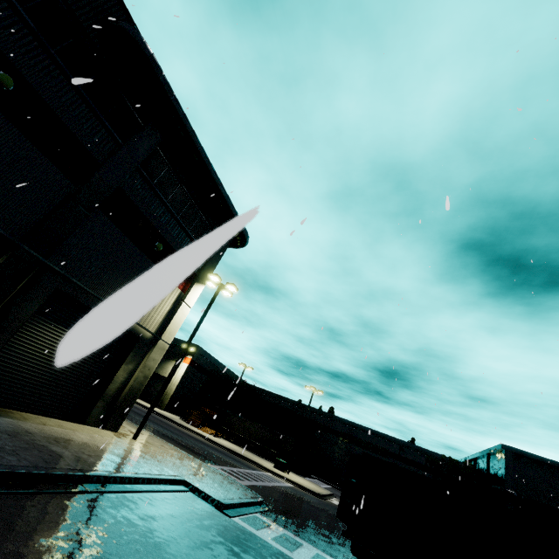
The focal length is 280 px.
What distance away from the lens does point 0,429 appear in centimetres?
807

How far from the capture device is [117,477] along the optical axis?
8477 mm

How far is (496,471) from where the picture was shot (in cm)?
4912

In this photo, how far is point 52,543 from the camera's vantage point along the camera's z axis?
16.2 ft

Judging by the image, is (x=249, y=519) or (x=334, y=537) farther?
(x=334, y=537)

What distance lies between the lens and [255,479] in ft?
67.7

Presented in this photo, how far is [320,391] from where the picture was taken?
35.8 m

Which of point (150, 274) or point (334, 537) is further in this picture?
point (334, 537)

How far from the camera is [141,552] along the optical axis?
5.84 m

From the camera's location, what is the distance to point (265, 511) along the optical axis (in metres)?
13.2

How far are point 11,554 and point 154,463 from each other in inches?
325

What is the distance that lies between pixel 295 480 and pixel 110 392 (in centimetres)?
2377

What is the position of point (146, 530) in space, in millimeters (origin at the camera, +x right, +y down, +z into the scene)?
(-3230, 6089, 6777)

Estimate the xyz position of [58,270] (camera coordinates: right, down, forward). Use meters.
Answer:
(-8.60, -0.36, 10.86)

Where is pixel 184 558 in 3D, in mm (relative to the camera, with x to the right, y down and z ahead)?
(-2146, 6318, 6328)

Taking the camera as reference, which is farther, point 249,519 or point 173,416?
point 173,416

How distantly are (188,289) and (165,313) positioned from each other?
6.70 feet

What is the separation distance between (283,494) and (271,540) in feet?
37.9

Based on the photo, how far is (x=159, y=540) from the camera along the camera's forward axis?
6.61 m

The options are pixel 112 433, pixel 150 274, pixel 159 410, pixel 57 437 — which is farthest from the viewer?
pixel 159 410

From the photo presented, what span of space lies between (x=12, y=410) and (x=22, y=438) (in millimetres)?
3847

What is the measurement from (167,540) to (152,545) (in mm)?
629

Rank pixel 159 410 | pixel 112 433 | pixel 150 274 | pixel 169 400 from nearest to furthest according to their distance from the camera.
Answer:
pixel 150 274
pixel 112 433
pixel 159 410
pixel 169 400
